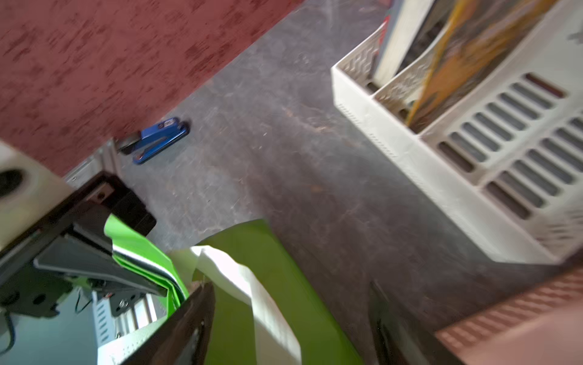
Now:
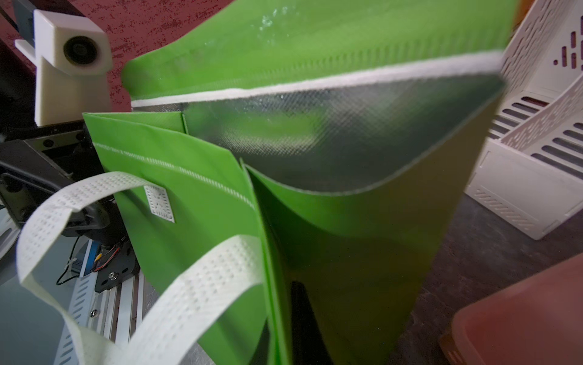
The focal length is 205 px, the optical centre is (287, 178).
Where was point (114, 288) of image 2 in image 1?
[128, 311]
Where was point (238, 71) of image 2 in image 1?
out of view
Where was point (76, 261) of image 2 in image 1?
[86, 291]
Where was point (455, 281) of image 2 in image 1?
[417, 300]
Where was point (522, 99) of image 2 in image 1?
[523, 76]
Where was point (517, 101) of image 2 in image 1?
[517, 81]
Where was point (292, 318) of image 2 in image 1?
moved
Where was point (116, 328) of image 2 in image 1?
hidden
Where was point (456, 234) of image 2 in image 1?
[425, 255]
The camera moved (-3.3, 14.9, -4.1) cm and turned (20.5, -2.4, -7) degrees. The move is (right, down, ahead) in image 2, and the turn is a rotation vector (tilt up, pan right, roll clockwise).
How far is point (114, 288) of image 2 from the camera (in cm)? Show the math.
Match in image 1: (128, 311)
Lens distortion: small, but non-square pixels can throw off triangulation
Depth by eye ≈ 33.6 cm
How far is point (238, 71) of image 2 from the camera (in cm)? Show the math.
Match in image 1: out of view, so can't triangulate
Depth by eye ≈ 8.5 cm
